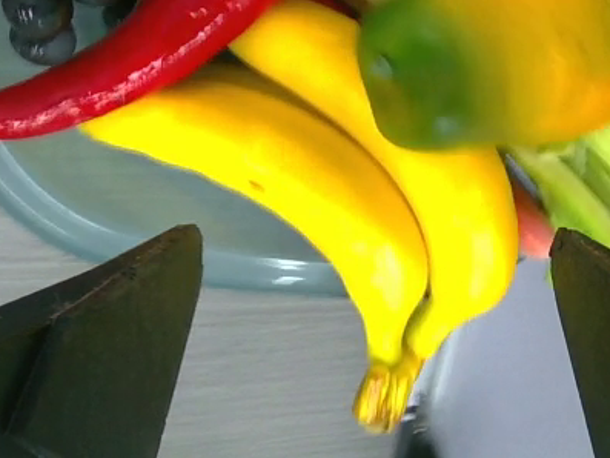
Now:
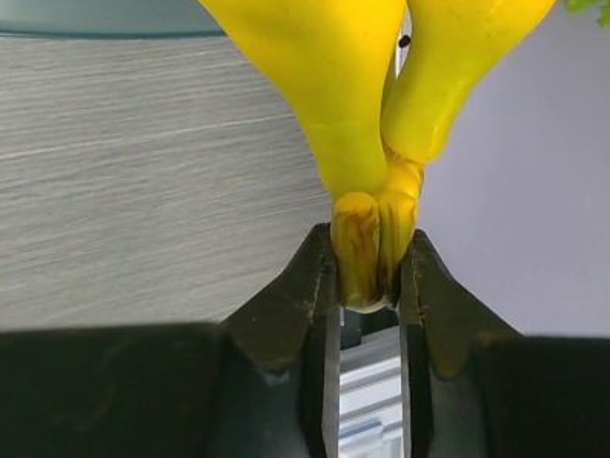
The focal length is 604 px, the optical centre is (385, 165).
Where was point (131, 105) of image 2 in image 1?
hidden
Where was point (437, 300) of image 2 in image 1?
on the gripper
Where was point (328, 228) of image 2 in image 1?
on the gripper
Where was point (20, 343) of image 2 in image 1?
on the gripper
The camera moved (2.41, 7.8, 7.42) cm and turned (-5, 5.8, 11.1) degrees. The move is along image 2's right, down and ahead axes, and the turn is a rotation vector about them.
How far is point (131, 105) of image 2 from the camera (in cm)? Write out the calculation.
Same point in image 1: hidden, so can't triangulate
Depth ≈ 26.8 cm
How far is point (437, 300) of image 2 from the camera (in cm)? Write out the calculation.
Same point in image 1: it moves with the camera, so can't triangulate
Depth ≈ 9.4 cm
